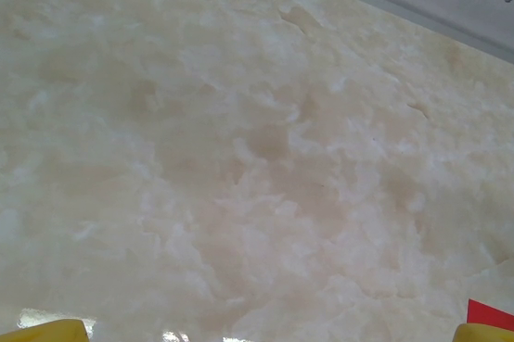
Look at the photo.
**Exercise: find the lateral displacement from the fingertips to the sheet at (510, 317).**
Probably 9.1 inches right.

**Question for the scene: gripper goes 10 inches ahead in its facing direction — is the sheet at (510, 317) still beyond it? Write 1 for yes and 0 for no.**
0

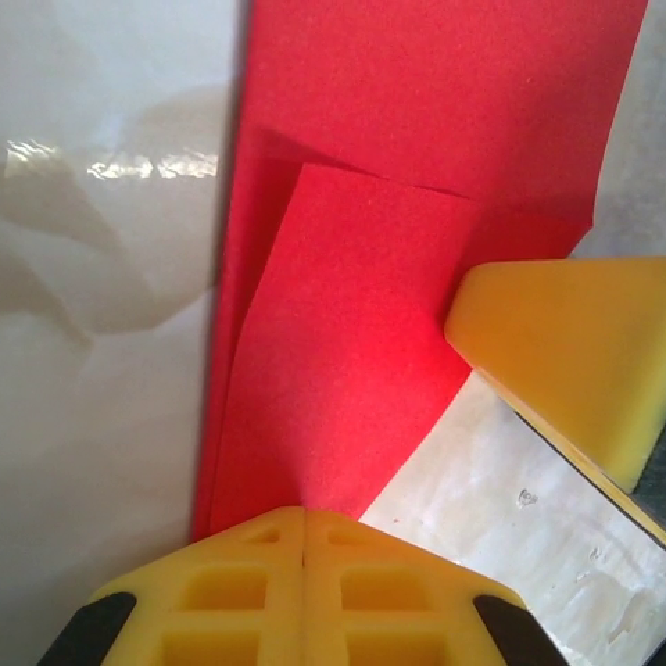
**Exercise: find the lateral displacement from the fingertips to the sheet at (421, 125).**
Probably 0.7 inches right.

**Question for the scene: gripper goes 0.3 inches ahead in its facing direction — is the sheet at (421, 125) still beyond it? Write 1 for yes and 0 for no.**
1

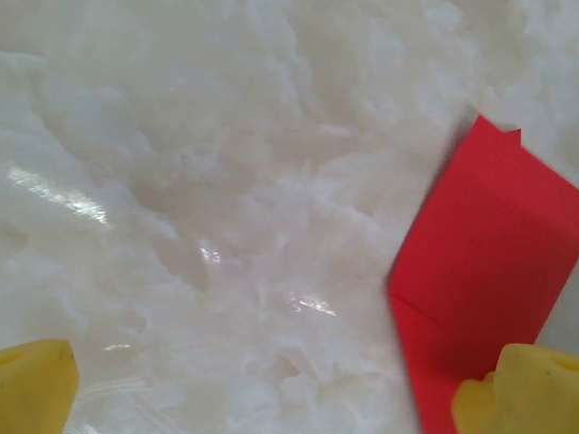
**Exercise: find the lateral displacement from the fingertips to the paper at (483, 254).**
Probably 4.0 inches right.

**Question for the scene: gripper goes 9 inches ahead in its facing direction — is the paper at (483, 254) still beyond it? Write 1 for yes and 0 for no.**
0

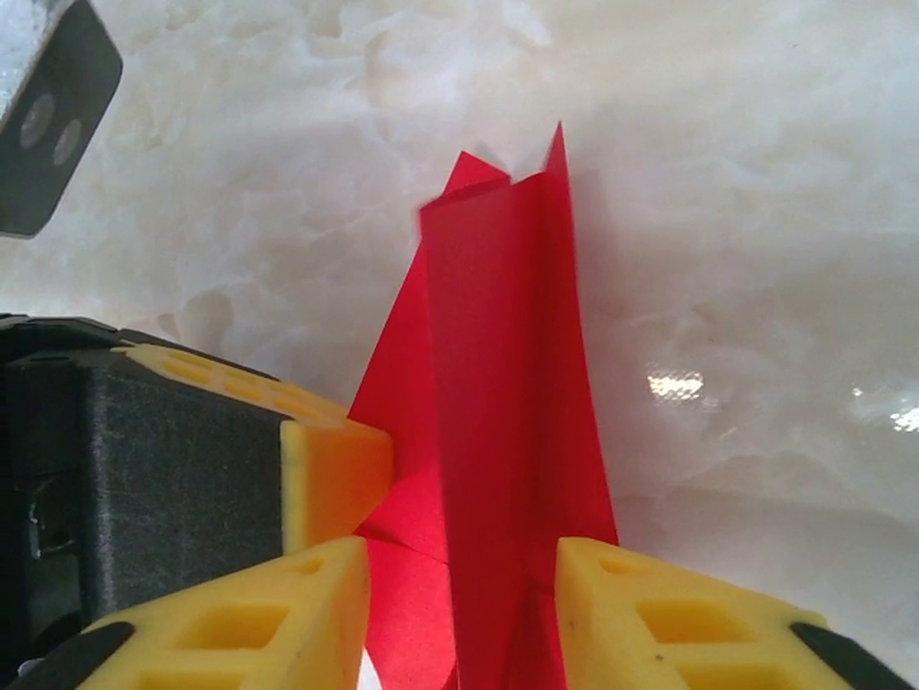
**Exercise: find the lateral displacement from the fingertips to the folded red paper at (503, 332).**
Probably 0.3 inches right.

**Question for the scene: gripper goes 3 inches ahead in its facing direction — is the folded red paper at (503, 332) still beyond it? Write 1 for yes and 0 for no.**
0

